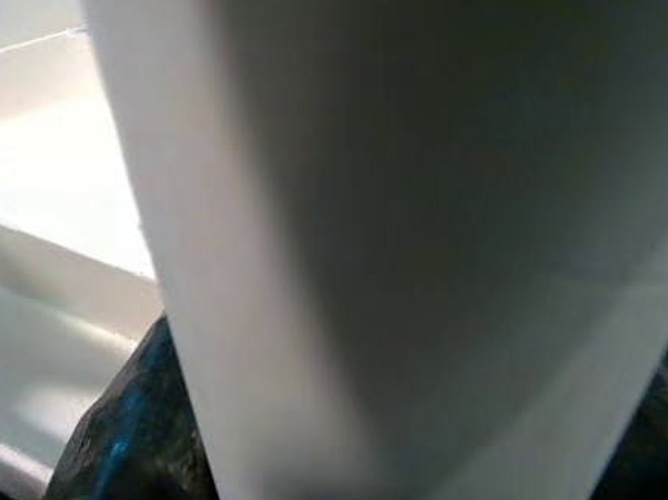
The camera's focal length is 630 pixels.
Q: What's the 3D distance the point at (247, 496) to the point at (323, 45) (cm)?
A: 4.3 centimetres
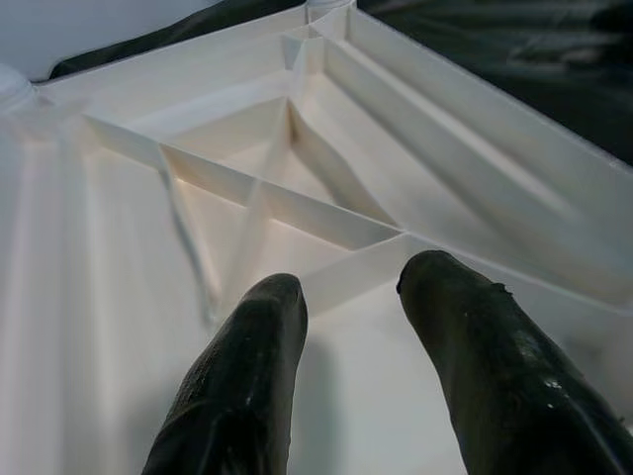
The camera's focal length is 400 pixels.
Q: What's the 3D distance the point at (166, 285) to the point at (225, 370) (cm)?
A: 12.0 centimetres
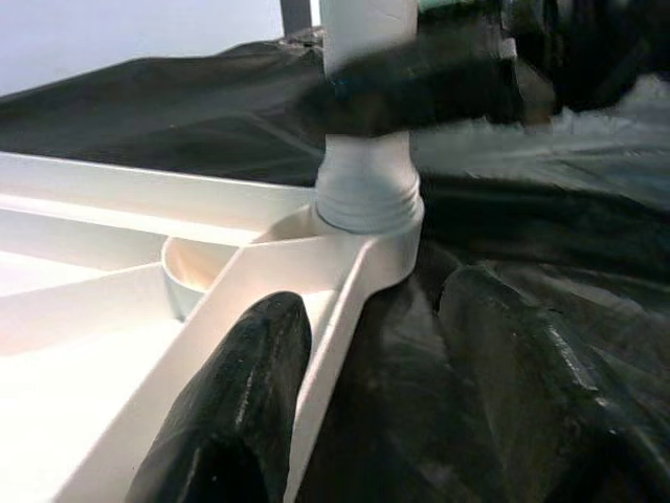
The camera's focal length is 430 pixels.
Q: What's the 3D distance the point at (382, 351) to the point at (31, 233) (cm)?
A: 18.4 centimetres
